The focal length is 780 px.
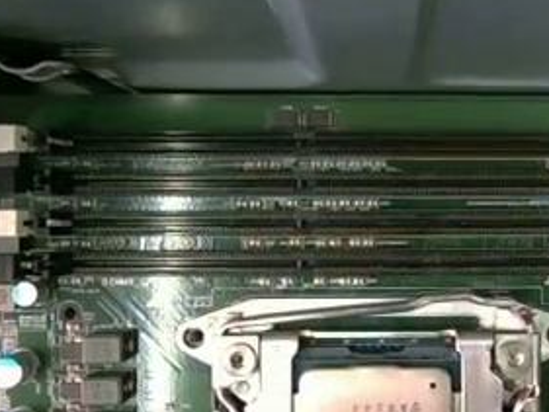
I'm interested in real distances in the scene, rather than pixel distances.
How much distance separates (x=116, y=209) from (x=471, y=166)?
9.2cm

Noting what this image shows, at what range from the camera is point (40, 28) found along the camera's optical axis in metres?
0.17

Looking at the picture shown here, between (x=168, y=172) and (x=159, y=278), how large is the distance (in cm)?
2.7

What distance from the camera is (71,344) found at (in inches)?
8.28

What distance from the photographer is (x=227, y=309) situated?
20.4 cm

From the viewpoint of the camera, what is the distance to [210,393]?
0.20 meters

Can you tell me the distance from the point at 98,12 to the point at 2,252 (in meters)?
0.07

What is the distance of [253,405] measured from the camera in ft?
0.65

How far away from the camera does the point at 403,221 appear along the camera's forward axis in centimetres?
19.7

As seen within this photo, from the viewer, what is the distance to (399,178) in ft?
0.65

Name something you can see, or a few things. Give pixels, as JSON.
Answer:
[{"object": "thin wire lever", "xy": [356, 307]}]

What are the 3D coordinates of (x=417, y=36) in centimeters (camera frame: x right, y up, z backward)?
(2.7, 3.2, -14.5)

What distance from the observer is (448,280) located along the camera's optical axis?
196 millimetres

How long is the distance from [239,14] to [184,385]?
4.10 inches

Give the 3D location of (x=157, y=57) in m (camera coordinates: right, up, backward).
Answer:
(-0.026, 0.034, -0.187)
